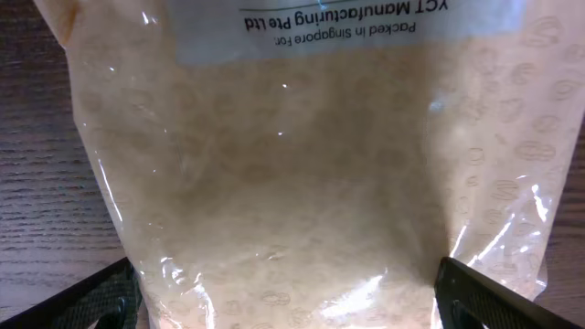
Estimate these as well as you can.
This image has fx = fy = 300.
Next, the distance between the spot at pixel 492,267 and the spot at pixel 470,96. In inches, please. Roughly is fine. 2 in
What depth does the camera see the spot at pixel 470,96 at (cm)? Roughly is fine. 7 cm
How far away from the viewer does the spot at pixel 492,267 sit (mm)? 92 mm
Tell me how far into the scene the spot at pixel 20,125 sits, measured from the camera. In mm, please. 88 mm
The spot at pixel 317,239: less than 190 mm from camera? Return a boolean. True
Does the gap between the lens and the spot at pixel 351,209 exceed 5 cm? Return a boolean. True
